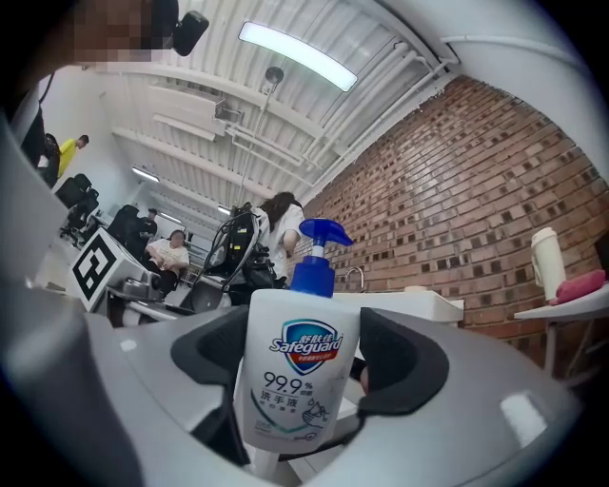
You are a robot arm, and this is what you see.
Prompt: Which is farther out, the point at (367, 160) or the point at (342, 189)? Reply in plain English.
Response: The point at (342, 189) lies farther out.

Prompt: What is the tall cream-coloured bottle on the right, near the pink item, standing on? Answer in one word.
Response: Table

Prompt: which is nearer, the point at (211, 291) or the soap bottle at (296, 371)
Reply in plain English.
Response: Closer: the soap bottle at (296, 371)

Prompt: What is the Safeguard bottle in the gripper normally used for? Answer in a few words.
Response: Washing hands

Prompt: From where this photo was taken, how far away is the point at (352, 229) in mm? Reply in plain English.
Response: About 1142 mm from the camera.

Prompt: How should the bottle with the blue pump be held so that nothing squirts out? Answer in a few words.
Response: Grip its body, don't press the pump

